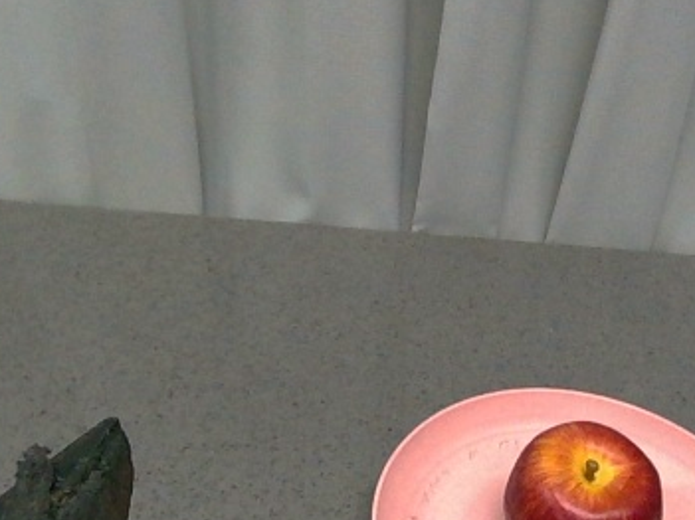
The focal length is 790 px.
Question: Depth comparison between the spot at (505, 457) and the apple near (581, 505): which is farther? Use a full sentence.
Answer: As for the spot at (505, 457) and the apple near (581, 505), the farther away is the spot at (505, 457).

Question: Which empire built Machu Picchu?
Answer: The Inca Empire

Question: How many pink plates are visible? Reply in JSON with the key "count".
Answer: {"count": 1}

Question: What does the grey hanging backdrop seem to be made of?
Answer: Fabric

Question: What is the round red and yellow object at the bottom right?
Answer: It is an apple, or a fruit that looks like one.

